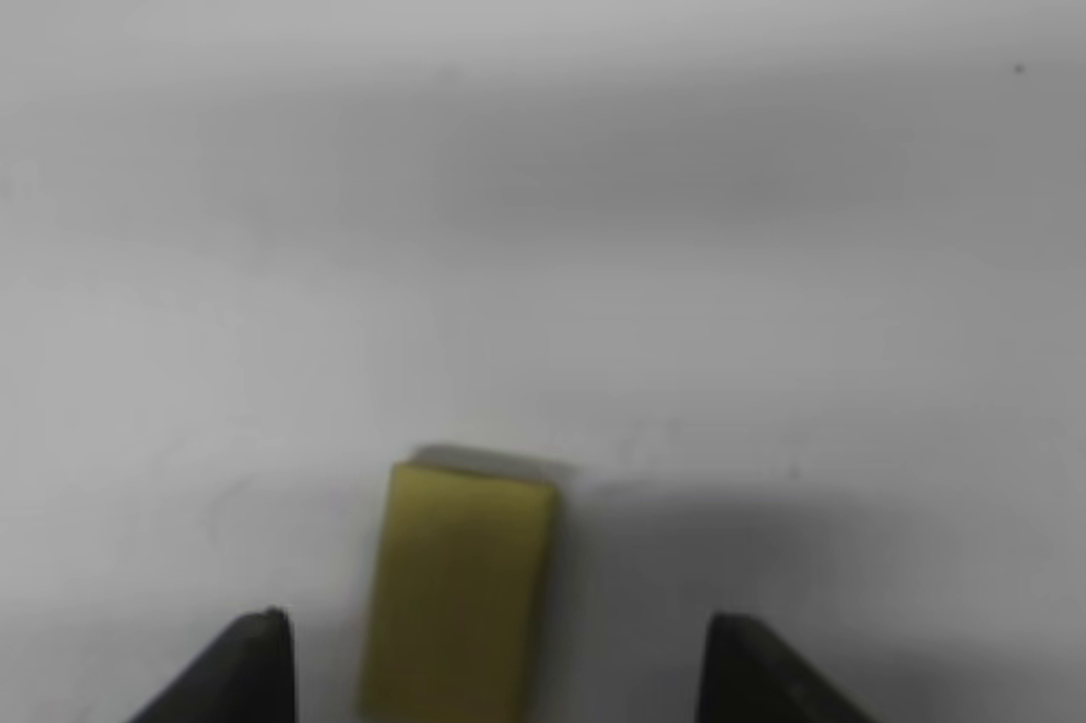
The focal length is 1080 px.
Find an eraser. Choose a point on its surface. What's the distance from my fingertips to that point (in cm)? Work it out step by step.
Where the fingertips would meet: at (488, 689), depth ≈ 12.0 cm
Eraser: at (458, 603), depth ≈ 13.4 cm
Forward = object depth − fingertip depth = 13.4 − 12.0 = 1.4 cm
Right of the fingertips ≈ -0.4 cm
Down from the fingertips ≈ -0.7 cm
Straight-line distance = √(forward² + right² + down²) = √(1.4² + (-0.4)² + (-0.7)²) = 1.6 cm
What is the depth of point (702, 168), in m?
0.14
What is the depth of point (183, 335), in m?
0.15
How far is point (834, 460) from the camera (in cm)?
13.7
